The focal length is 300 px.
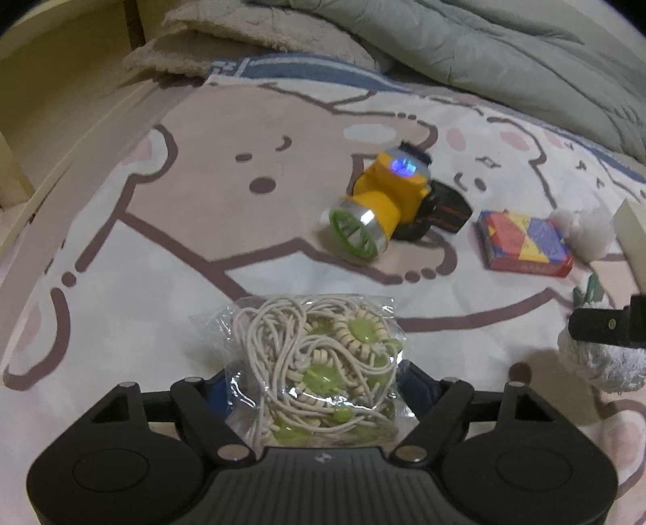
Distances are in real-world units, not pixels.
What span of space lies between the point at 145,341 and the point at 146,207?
4.99 inches

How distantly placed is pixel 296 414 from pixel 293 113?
1.205 ft

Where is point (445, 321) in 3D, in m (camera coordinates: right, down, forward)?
(0.087, 0.018, 0.203)

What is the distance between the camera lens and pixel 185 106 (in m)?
0.305

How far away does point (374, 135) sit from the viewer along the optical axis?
1.083ft

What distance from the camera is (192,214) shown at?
0.229 metres

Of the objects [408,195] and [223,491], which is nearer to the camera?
[223,491]

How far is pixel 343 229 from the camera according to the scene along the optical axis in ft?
0.727

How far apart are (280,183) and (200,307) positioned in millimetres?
143

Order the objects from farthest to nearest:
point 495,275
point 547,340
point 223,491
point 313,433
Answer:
point 495,275
point 547,340
point 313,433
point 223,491

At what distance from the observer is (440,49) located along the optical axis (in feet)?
1.331

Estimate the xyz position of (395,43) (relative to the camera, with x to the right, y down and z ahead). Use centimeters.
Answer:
(13.6, -47.6, 40.7)

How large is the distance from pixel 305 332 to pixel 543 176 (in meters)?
0.387

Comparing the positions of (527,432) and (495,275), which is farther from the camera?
(495,275)

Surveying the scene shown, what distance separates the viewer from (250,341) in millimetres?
130

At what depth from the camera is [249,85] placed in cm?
36.8

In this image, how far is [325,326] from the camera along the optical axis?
0.138 m

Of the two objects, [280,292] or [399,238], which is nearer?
[280,292]

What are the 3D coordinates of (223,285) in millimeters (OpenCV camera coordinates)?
(-68, -7, 199)

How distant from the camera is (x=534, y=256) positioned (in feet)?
0.708

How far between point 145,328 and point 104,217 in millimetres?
122

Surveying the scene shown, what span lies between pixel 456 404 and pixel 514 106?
691 mm

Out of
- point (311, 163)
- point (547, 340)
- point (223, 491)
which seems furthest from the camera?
point (311, 163)
